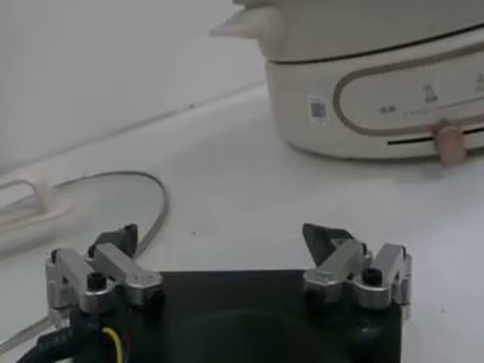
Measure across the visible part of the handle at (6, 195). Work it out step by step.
Real size ≈ 4.4 cm
Edges: (2, 177), (13, 224)
Apparent size = √((13 − 2)² + (224 − 177)²) = 48 px
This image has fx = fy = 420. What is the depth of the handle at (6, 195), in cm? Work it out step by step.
Depth = focal length × real size / apparent size = 420 × 4.4 / 48 = 38.5 cm
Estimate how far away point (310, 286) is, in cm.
15.2
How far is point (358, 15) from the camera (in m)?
0.272
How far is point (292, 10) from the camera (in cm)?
30.5
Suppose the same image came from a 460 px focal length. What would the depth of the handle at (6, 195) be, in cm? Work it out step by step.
Depth = focal length × real size / apparent size = 460 × 4.4 / 48 = 42.2 cm
